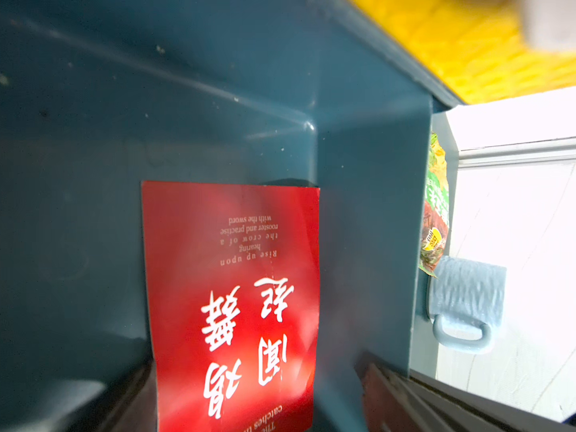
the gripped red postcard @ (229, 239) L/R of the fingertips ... Left
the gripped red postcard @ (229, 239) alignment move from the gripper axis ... 0.013 m to the left, 0.041 m up
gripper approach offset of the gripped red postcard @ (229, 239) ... 0.025 m
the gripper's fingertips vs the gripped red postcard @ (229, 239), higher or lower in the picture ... Lower
